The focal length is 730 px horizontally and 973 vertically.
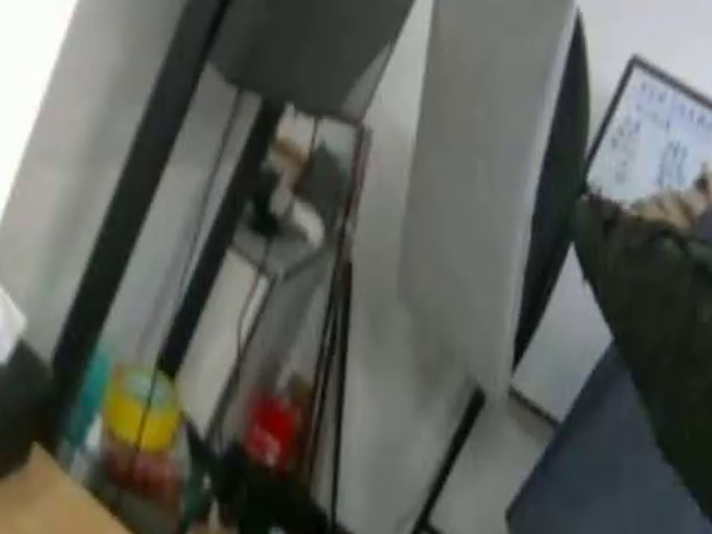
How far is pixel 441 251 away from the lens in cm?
195.0

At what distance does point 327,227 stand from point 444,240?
0.726 m

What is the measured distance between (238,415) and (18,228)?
133.5cm

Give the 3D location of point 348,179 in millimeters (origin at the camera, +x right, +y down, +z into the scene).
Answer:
(-39, -239, 2661)

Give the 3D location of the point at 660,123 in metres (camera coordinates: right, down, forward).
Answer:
(0.948, -0.350, 2.498)

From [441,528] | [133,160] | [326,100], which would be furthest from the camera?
[441,528]

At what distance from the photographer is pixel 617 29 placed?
2572 millimetres

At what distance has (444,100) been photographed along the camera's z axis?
1840 millimetres

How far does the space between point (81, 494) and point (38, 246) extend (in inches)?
10.16

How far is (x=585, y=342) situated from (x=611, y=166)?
0.490 m

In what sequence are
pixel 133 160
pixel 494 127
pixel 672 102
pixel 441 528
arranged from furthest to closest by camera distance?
pixel 441 528, pixel 672 102, pixel 494 127, pixel 133 160

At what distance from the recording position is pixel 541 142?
153.5 cm

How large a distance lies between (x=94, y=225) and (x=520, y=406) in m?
2.075

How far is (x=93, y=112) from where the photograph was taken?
89.9 centimetres

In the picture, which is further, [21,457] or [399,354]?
[399,354]

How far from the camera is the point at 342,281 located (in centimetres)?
272.7

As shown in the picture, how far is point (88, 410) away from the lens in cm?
107.5

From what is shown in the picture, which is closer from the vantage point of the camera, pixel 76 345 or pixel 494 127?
pixel 76 345

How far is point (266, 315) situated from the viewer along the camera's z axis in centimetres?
194.1

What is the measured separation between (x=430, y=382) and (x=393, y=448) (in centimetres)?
24.8

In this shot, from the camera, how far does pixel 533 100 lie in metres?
1.538

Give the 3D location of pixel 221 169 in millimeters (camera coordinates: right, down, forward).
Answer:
(-267, -144, 1401)

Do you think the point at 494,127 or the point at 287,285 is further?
the point at 287,285
